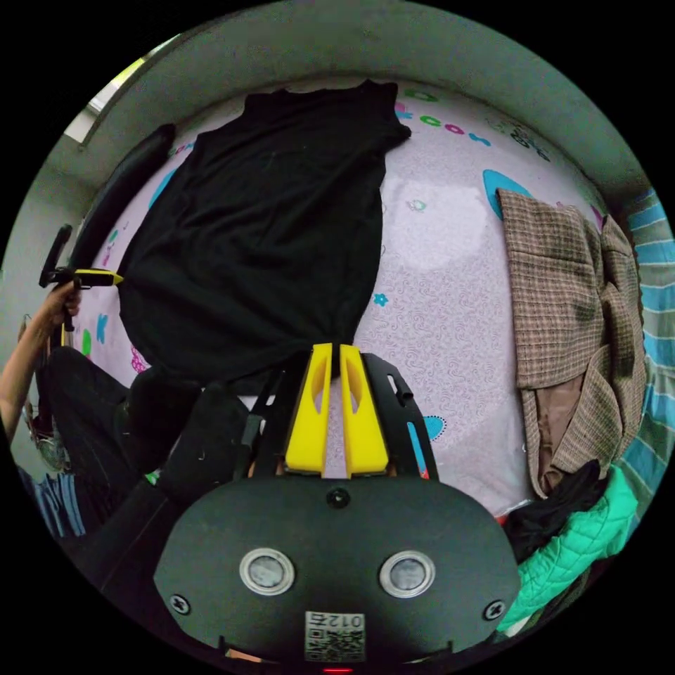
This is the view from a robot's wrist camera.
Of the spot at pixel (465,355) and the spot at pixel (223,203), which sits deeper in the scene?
the spot at pixel (223,203)

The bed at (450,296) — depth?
~6.5 inches

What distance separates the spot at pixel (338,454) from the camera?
~6.7 inches

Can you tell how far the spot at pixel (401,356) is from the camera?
~6.6 inches

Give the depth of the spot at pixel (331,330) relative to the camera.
~6.7 inches

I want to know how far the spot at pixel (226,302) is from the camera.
~7.0 inches

